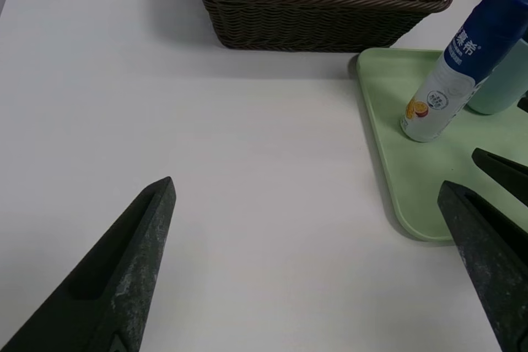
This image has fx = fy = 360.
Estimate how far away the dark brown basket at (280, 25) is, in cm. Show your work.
Real span ≈ 23.9 cm
Edge pixels: (213, 26), (414, 26)
Span in pixels = 414 − 213 = 201 px
Distance = focal length × real span ÷ span in pixels = 360 × 23.9 ÷ 201 = 42.8 cm
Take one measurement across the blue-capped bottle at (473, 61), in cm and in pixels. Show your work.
Real span ≈ 4.7 cm
Edge pixels: (450, 42), (489, 75)
Span in pixels = √((489 − 450)² + (75 − 42)²) = 51 px
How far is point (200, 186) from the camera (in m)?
0.353
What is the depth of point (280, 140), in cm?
39.2
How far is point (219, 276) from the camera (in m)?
0.316
